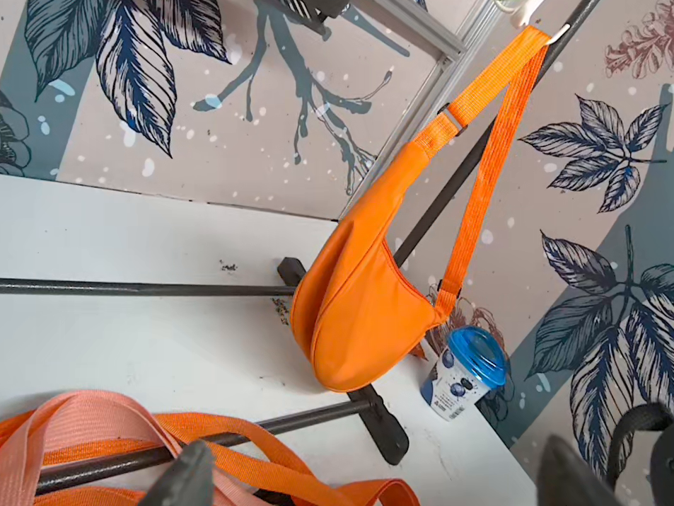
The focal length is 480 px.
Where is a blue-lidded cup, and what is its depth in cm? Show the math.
Pixel: (467, 372)
Edges: (422, 395), (498, 344)
Size in the image = sqrt((498 - 422)^2 + (395 - 344)^2) = 92 px
Physical size ≈ 13.2 cm
Depth = focal length * physical size / size in the image = 480 * 13.2 / 92 = 68.9 cm
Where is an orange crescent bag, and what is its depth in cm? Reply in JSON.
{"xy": [363, 316], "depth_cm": 48.8}
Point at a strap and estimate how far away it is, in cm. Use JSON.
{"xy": [524, 54], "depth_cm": 46.7}
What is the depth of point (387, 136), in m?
1.00
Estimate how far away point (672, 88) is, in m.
0.68
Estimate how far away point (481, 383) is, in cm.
65.5
